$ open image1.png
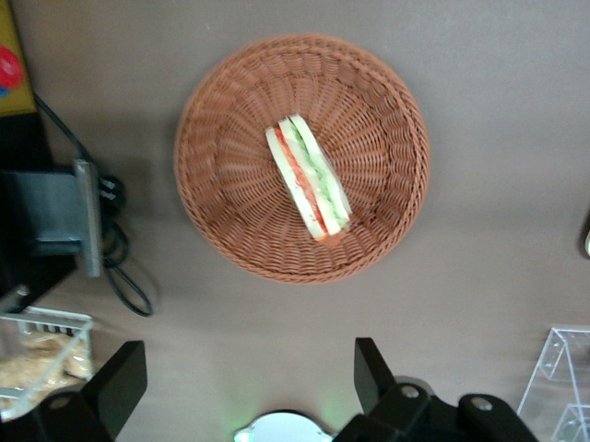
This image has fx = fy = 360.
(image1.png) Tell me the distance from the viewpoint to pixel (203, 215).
44.8 cm.
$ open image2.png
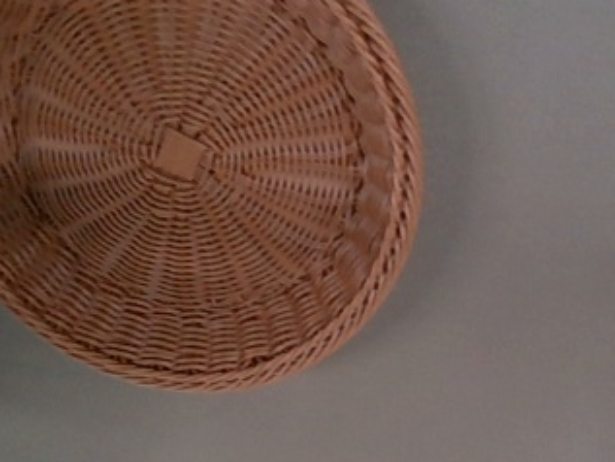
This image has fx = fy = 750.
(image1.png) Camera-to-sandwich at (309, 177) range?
37.2 cm.
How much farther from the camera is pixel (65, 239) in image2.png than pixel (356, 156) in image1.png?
6.9 cm.
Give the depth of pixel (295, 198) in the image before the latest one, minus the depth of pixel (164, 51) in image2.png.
-8.3 cm.
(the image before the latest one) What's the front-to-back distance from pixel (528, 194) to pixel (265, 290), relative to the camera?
8.2 cm.
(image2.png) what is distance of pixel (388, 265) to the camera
43.5 cm.
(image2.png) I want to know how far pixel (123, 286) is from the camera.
51.2 cm.
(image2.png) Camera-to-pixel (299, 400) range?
54.2 cm.
